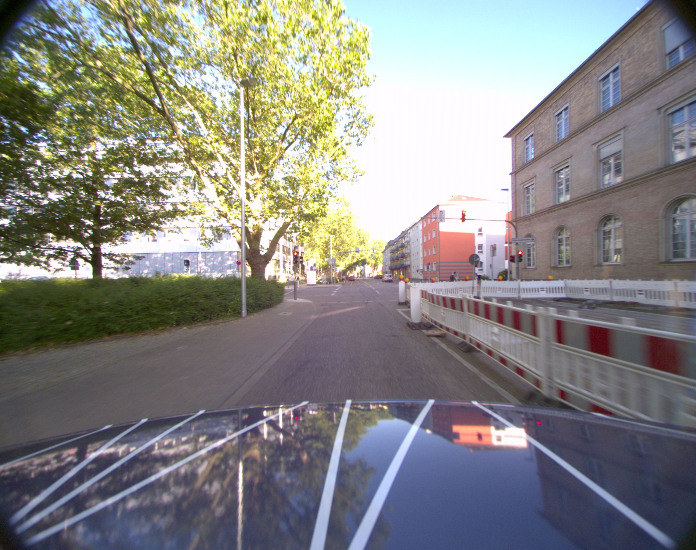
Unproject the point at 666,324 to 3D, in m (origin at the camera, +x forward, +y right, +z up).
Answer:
(8.13, 10.54, -1.55)

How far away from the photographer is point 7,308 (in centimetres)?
563

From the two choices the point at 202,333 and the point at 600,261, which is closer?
the point at 202,333

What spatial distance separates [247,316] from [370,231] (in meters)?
38.5

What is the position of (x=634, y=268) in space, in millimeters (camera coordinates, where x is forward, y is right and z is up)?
(12171, 14186, 455)

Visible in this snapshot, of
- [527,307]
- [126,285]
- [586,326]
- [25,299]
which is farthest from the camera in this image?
[527,307]

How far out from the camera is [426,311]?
24.6ft

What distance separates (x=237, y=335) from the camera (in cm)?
699

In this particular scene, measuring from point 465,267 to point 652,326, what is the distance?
3134cm

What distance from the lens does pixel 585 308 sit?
11572mm

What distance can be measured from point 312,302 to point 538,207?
18.2 m

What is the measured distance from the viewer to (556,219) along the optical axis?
1678 centimetres

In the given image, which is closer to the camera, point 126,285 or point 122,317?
point 122,317

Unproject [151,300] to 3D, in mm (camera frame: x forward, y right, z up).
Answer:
(7389, -5984, -702)

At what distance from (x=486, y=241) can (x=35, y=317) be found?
43.1 meters

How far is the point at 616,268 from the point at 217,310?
19296 mm

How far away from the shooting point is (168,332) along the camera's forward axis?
686 centimetres

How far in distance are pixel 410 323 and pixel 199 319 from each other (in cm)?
675

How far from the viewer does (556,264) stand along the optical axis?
1696cm

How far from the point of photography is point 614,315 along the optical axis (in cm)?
978

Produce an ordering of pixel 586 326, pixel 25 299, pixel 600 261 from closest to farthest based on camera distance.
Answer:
pixel 25 299 < pixel 586 326 < pixel 600 261

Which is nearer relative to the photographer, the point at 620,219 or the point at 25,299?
the point at 25,299

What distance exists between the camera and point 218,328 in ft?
25.7
